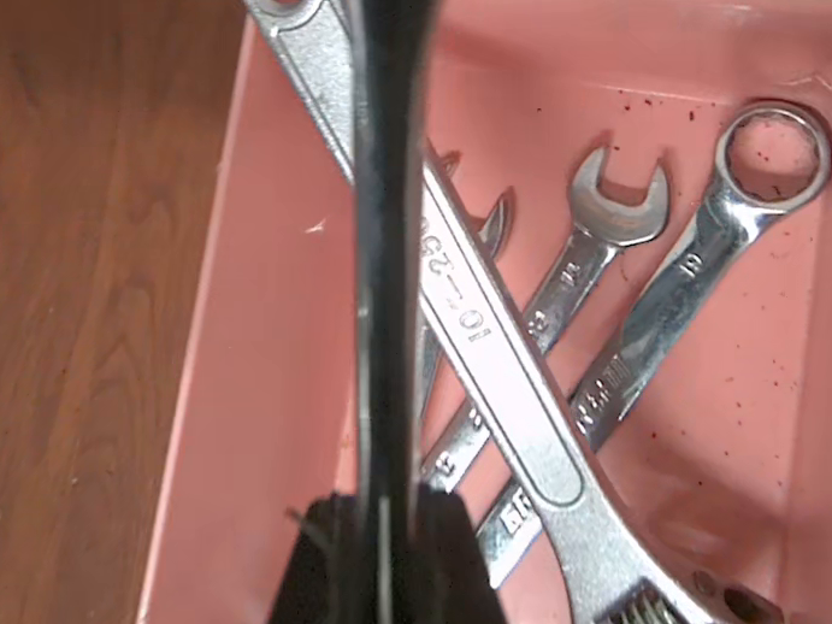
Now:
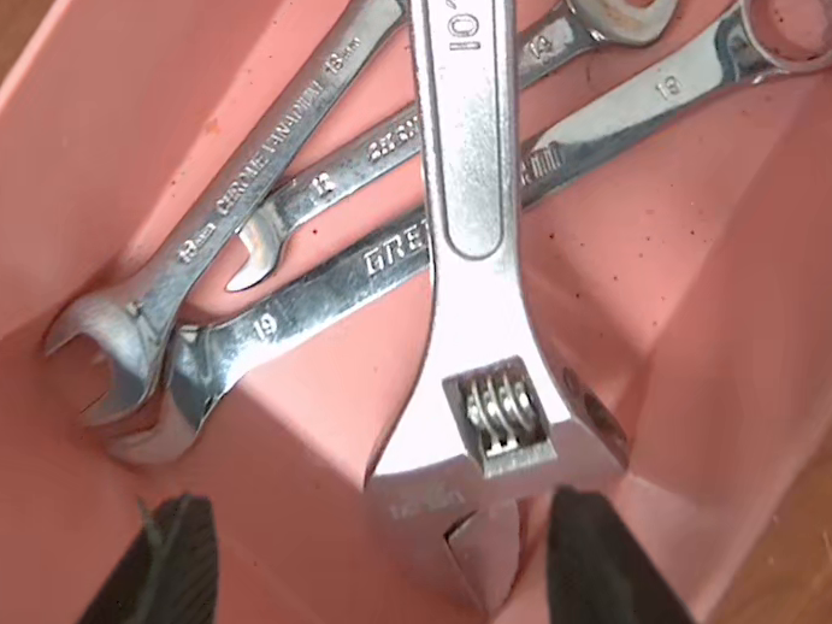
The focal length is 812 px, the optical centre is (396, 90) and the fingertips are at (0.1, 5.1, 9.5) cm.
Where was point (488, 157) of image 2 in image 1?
[540, 417]
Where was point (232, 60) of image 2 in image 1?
[338, 385]
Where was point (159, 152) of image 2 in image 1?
[314, 480]
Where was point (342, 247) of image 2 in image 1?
[484, 510]
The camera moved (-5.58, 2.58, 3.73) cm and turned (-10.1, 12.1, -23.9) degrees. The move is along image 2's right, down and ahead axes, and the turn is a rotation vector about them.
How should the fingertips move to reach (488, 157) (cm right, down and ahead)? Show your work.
Same point in image 1: (540, 417)
Lens distortion: small
Without the rotation = (540, 417) rotated by (10.1, -12.1, 23.9) degrees = (260, 257)
Disparity in x = 260 - 488 = -228 px
Pixels from centre = 260 - 396 = -136 px
Depth = (focal length * move right - pixels from centre * move ahead) / disparity = (812 * (-5.58) - (-136) * 3.73) / (-228) = (-4530.96 - (-507.28)) / (-228) = -4023.68 / (-228) = 17.6 cm
Right of the camera = (x - centre x) * depth / focal length = (488 - 396) * 17.6 / 812 = 2.0 cm
Down from the camera = (y - centre y) * depth / focal length = (157 - 90) * 17.6 / 812 = 1.5 cm
From the fingertips = (right, down, depth) - fingertips = (2.0, 1.5, 17.6) - (0.1, 5.1, 9.5) = (1.9, -3.6, 8.1) cm
Would closing now pinch that exact spot? no
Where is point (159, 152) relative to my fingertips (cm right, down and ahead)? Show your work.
Same point in image 1: (314, 480)
Lens distortion: small
Without the rotation = (314, 480) rotated by (10.1, -12.1, 23.9) degrees = (24, 237)
Disparity in x = 24 - 159 = -135 px
Pixels from centre = 24 - 396 = -372 px
Depth = (focal length * move right - pixels from centre * move ahead) / disparity = (812 * (-5.58) - (-372) * 3.73) / (-135) = (-4530.96 - (-1387.56)) / (-135) = -3143.4 / (-135) = 23.3 cm
Right of the camera = (x - centre x) * depth / focal length = (159 - 396) * 23.3 / 812 = -6.8 cm
Down from the camera = (y - centre y) * depth / focal length = (152 - 90) * 23.3 / 812 = 1.8 cm
From the fingertips = (right, down, depth) - fingertips = (-6.8, 1.8, 23.3) - (0.1, 5.1, 9.5) = (-6.9, -3.3, 13.8) cm
Would closing now pinch that exact spot? no
